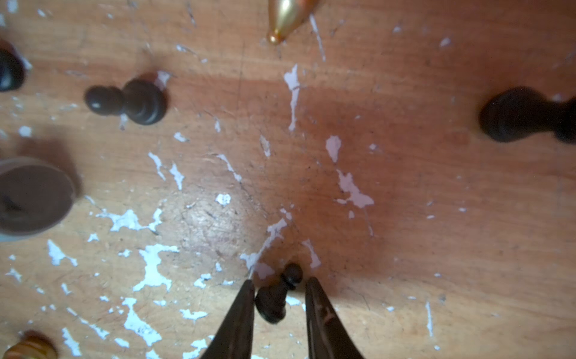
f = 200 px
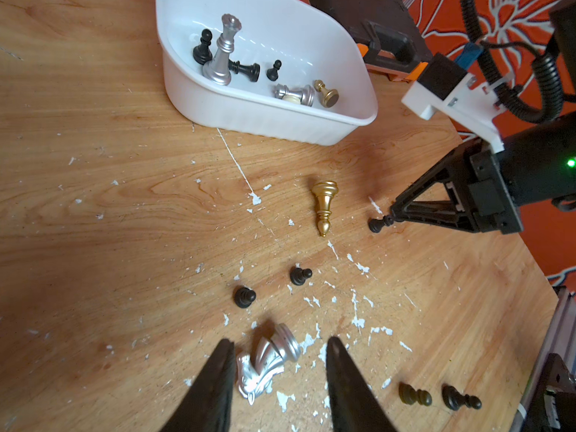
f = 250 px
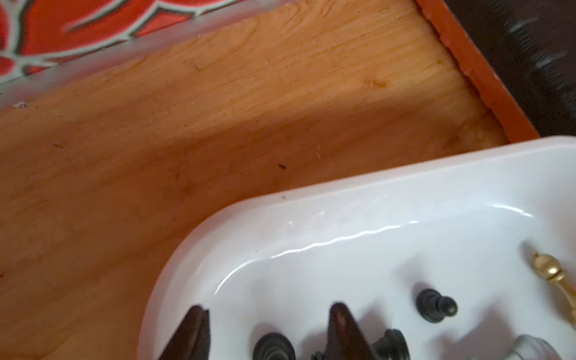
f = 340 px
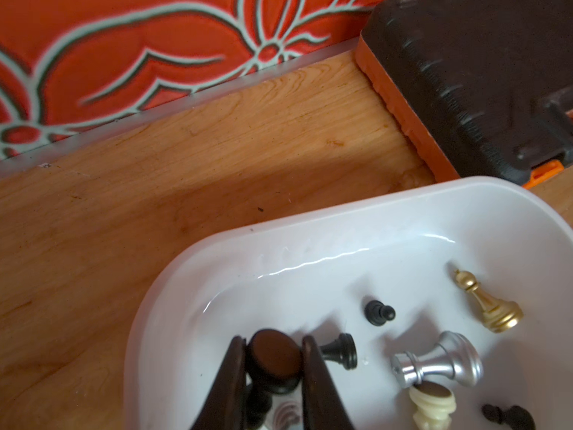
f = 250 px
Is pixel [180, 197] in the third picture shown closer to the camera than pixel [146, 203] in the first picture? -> no
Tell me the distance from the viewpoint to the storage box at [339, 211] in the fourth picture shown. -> about 13.6 cm
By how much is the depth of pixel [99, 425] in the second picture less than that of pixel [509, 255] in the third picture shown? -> 7.2 cm
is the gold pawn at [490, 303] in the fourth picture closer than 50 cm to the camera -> yes
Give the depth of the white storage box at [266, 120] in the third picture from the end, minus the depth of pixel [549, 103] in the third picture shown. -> 4.1 cm
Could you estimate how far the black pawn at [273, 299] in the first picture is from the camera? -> about 9.0 cm
